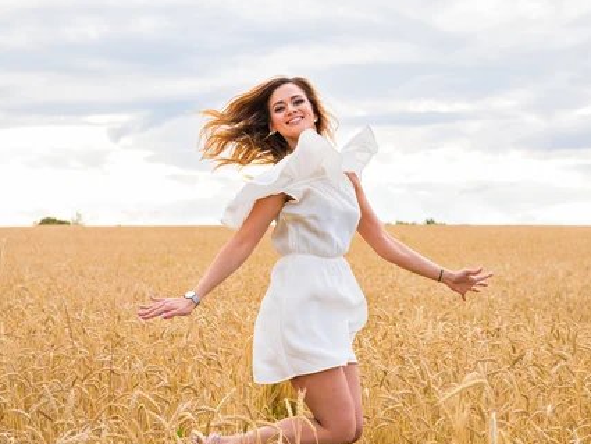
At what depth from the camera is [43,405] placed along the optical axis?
396cm

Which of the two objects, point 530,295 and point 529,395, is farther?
point 530,295

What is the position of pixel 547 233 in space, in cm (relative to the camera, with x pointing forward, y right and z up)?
(3456, 1231, -54)

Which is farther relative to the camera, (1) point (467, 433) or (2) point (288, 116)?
(2) point (288, 116)

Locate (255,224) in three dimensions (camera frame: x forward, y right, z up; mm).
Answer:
(3363, -191, -13)

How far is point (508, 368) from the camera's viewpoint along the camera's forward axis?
3625mm

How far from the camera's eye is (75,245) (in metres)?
25.4

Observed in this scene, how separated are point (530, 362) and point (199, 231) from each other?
3437 centimetres

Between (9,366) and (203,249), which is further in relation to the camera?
(203,249)

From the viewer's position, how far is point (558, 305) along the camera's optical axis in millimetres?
9203

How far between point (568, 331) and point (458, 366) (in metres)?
1.93

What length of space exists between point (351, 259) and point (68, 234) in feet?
69.3

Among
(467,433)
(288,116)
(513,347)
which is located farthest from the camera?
(513,347)

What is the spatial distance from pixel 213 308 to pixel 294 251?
4178 mm

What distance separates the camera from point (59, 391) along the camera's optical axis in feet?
13.3

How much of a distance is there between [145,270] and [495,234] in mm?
22192

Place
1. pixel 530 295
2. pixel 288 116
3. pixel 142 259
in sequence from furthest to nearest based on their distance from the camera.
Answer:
pixel 142 259 → pixel 530 295 → pixel 288 116

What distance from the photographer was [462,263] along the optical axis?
18.0m

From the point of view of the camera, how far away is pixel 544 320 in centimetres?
706

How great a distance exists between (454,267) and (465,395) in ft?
45.1

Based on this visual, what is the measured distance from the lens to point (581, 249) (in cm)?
2251

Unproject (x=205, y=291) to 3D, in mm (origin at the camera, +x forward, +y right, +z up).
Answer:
(3234, -412, -317)

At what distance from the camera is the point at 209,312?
6774 mm
